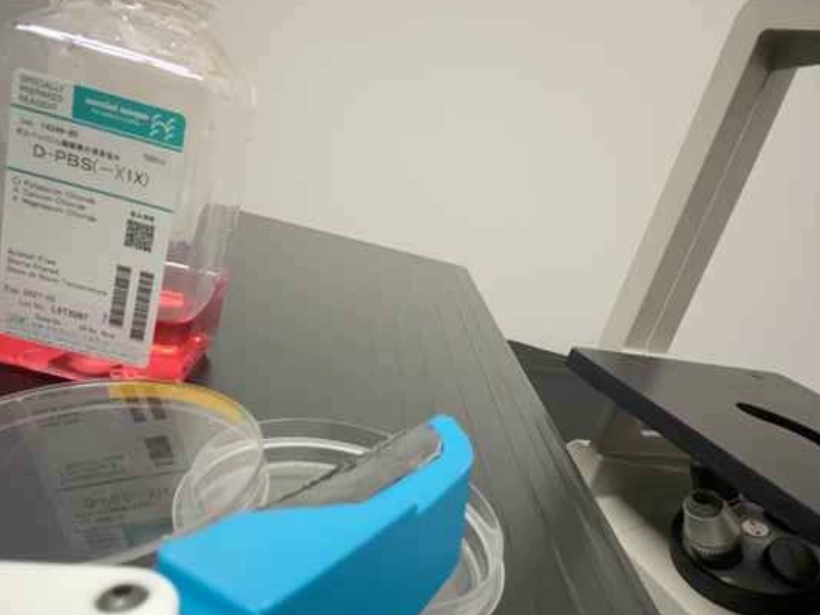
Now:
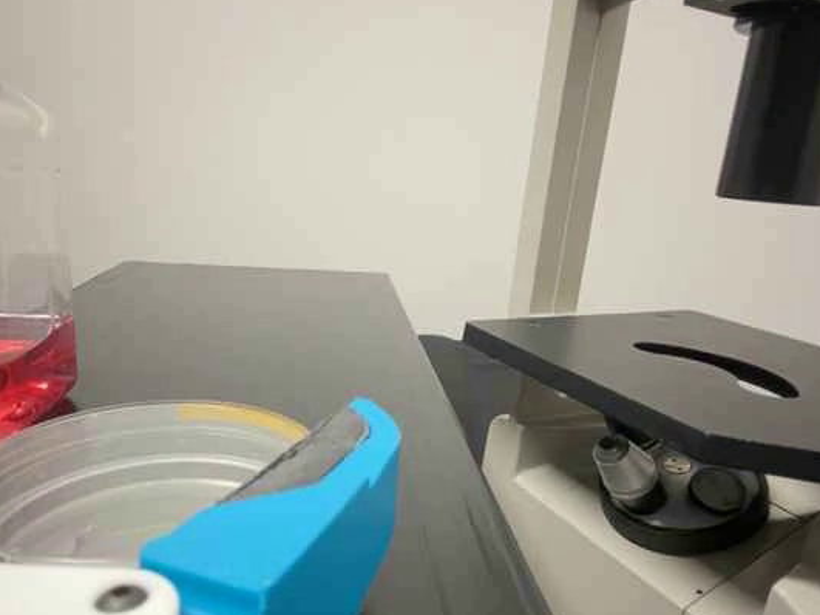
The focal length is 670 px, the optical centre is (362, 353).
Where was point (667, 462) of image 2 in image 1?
[746, 523]
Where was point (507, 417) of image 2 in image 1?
[586, 444]
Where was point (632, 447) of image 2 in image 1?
[724, 506]
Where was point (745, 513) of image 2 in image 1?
[815, 588]
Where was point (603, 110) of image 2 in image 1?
[745, 165]
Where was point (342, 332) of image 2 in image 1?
[439, 329]
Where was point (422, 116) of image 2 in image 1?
[517, 112]
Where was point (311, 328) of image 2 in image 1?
[408, 318]
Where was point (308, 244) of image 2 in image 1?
[376, 217]
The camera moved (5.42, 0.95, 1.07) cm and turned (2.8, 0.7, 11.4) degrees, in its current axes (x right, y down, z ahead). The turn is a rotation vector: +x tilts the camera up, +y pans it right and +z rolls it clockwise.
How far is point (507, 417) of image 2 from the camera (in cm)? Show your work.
Match in image 1: (586, 444)
Lens distortion: small
Corrected for the turn = (586, 444) rotated by (-2.8, -0.7, -11.4) degrees = (595, 431)
Disparity in x = 595 - 507 = 88 px
Pixels from centre = 595 - 362 = 233 px
Depth = (focal length · move right - pixels from centre · move ahead) / disparity = (670 · 5.42 - 233 · 1.07) / 88 = (3631.4 - 249.31) / 88 = 3382.09 / 88 = 38.4 cm
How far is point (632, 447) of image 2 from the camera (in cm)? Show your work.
Match in image 1: (724, 506)
Lens distortion: small
Corrected for the turn = (724, 506) rotated by (-2.8, -0.7, -11.4) degrees = (743, 465)
Disparity in x = 743 - 632 = 111 px
Pixels from centre = 743 - 362 = 381 px
Depth = (focal length · move right - pixels from centre · move ahead) / disparity = (670 · 5.42 - 381 · 1.07) / 111 = (3631.4 - 407.67) / 111 = 3223.73 / 111 = 29.0 cm
